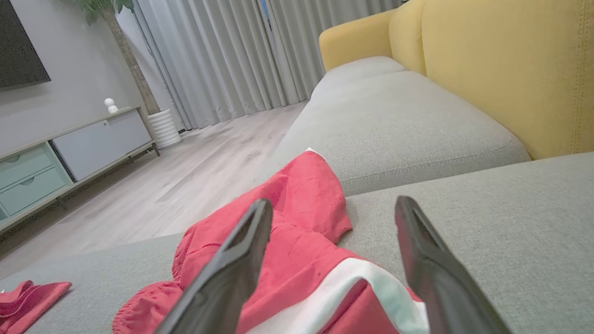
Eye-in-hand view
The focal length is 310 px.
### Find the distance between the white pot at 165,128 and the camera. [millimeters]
3313 millimeters

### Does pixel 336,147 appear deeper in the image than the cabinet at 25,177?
no

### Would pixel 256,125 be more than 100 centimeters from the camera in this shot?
yes

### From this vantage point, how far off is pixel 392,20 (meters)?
2.211 meters

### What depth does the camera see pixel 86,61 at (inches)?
116.7 inches

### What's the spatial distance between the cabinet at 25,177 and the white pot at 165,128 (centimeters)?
146.8 centimeters

